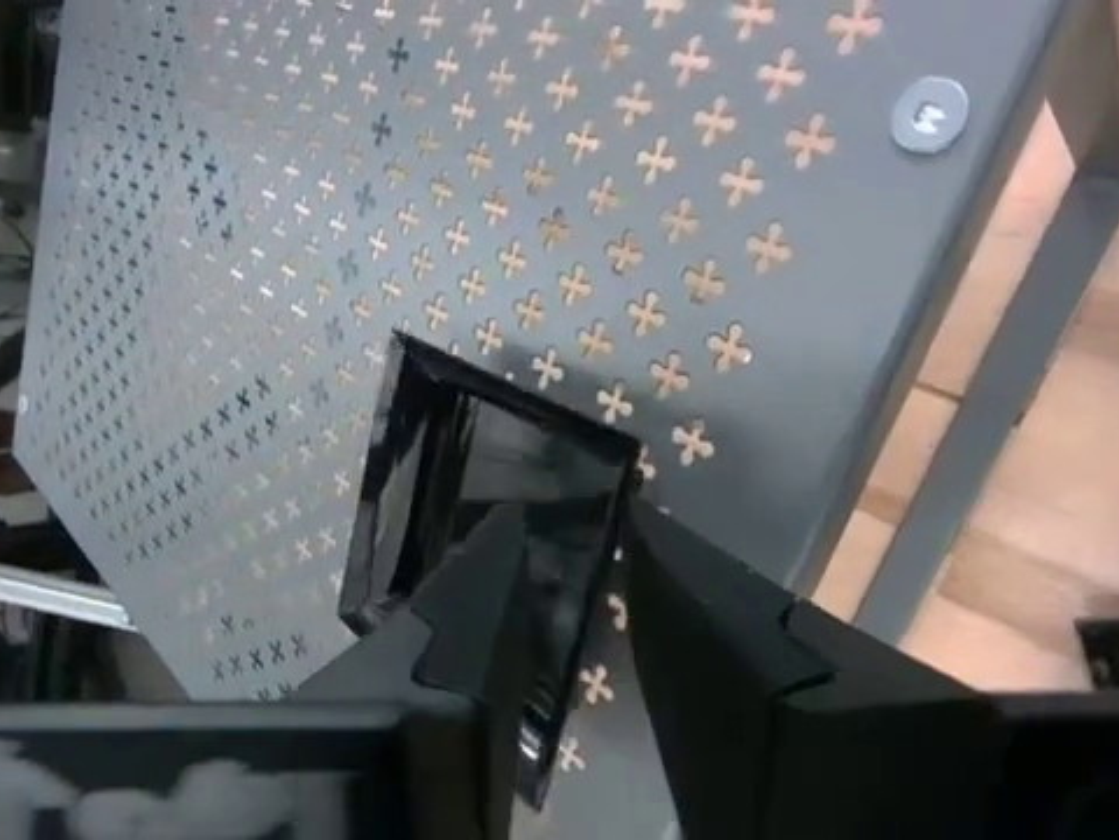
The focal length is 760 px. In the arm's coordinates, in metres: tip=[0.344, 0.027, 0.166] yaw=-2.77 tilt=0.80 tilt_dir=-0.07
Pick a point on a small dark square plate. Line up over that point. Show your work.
Small dark square plate: at (518, 477)
Going straight down, the gripper lands at: (934, 456)
Gap right in the image ≈ -0.023 m
Gap up in the image ≈ 0.008 m, after correcting for the viewing angle (in raw pixels, the point is below the landing spot)
Image right, in the arm's axes = (cos(yaw), sin(yaw)) = (cos(-2.77), sin(-2.77)) = (-0.932, -0.363)
Image up, in the arm's axes = (-sin(yaw), cos(yaw)) = (0.363, -0.932)
Move = gap right · image right + gap up · image up = -0.023 · (-0.932, -0.363) + 0.008 · (0.363, -0.932) = (0.024, 0.001) m
Goal = tip + move = (0.344, 0.027) + (0.024, 0.001) = (0.368, 0.028) m
Distance to move = √(0.024² + 0.001²) = 0.024 m
Lined up already (within 0.02 m)? 0.024 ≥ 0.02, so no
